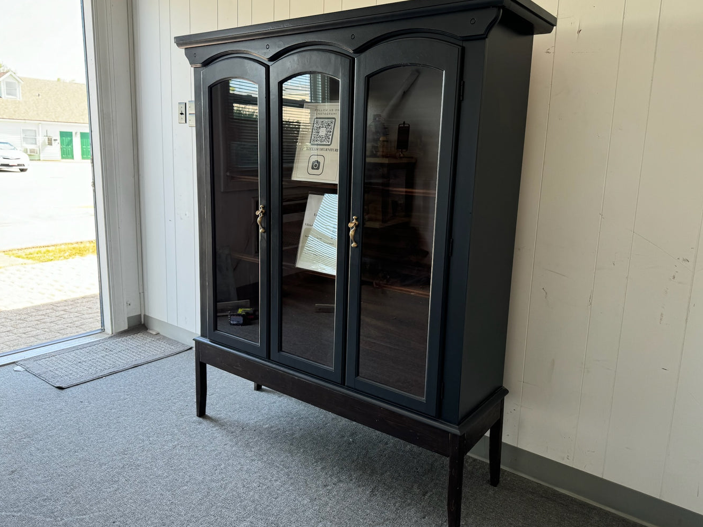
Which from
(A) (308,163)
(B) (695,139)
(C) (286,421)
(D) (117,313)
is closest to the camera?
(B) (695,139)

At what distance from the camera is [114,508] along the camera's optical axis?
1.79m

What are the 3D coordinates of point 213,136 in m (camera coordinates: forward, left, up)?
(2.15, 0.57, 0.53)

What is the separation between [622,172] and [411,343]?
0.87m

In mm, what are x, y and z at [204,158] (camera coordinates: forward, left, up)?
(2180, 613, 440)

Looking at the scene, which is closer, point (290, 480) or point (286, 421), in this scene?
point (290, 480)

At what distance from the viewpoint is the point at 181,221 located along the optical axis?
3.15 meters

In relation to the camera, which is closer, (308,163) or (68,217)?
(308,163)

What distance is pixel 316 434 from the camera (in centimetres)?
227

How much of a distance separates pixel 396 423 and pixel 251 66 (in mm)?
1387

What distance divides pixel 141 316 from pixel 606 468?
2.91m

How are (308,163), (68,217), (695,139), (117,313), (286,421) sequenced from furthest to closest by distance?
1. (68,217)
2. (117,313)
3. (286,421)
4. (308,163)
5. (695,139)

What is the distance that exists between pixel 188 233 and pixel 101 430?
1244 mm

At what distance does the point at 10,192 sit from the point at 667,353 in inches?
192

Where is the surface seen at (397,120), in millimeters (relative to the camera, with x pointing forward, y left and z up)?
(1623, -144, 449)

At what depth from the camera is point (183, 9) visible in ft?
9.50

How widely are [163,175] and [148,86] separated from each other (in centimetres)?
55

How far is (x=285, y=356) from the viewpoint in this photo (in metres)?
2.04

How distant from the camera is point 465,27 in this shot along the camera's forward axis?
4.62ft

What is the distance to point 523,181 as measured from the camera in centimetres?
185

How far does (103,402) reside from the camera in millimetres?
2518

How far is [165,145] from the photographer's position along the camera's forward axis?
3142 mm

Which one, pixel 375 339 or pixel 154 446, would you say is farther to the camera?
pixel 154 446
